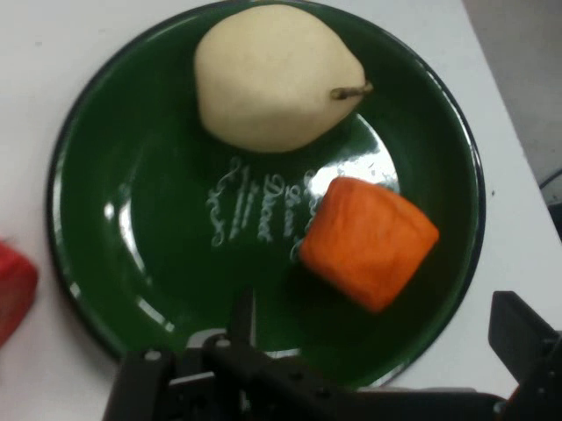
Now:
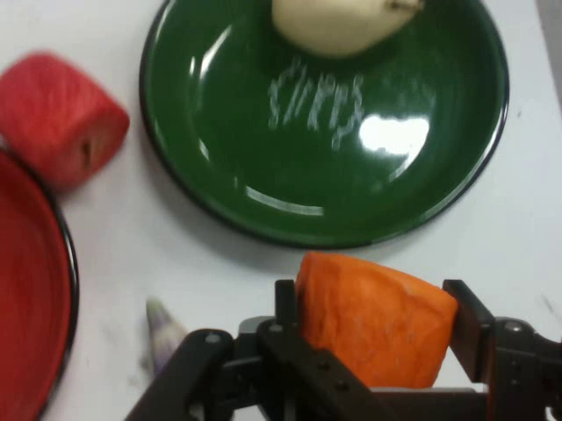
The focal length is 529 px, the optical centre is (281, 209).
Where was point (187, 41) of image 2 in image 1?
[100, 159]
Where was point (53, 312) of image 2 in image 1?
out of view
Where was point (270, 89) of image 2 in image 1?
[208, 200]
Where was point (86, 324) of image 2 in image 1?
out of view
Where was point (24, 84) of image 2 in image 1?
out of view
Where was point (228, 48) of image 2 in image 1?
[153, 159]
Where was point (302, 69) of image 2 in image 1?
[243, 172]
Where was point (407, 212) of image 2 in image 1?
[397, 335]
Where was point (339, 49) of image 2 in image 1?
[283, 147]
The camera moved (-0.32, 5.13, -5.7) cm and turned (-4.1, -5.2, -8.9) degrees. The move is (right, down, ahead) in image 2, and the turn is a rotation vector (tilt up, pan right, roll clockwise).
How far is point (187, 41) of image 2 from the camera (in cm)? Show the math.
In image 1: (100, 159)
Lens distortion: small
With the camera's turn undone = (100, 159) rotated by (4.1, 5.2, 8.9) degrees = (163, 99)
Disparity in y = 99 − 41 = 58 px
Pixels from centre = 99 − 209 = -110 px
Depth = (focal length × move down − pixels from centre × move ahead) / disparity = (529 × 5.13 − (-110) × (-5.7)) / 58 = (2713.77 − 627) / 58 = 2086.77 / 58 = 36.0 cm
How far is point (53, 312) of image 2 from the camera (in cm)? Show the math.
In image 1: out of view, so can't triangulate
Estimated depth ≈ 32.0 cm
